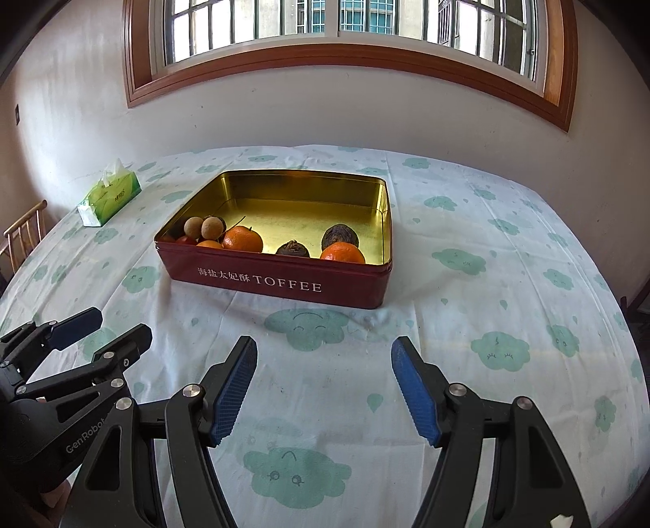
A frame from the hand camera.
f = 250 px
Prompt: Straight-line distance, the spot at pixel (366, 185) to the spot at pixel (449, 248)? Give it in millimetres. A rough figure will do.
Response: 136 mm

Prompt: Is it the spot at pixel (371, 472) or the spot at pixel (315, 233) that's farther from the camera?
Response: the spot at pixel (315, 233)

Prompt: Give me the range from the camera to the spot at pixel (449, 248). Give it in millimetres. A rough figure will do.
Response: 283 mm

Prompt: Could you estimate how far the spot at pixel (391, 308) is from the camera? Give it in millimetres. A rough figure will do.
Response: 220 mm

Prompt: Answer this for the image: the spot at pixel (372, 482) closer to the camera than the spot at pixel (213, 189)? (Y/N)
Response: Y

